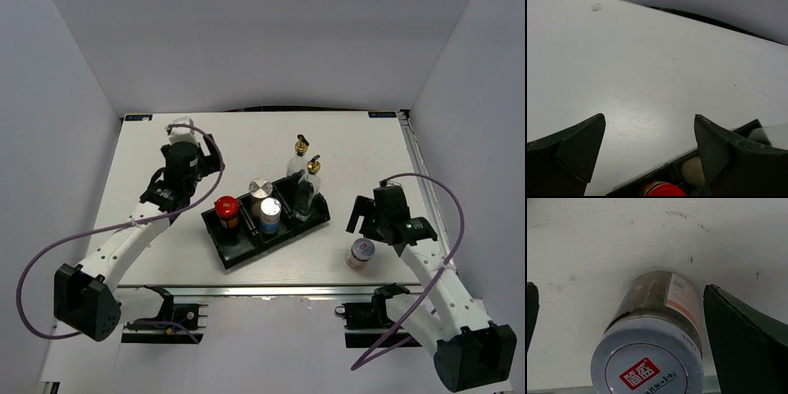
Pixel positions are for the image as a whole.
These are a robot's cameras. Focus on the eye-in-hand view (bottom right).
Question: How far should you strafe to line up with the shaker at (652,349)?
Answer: right by 0.016 m

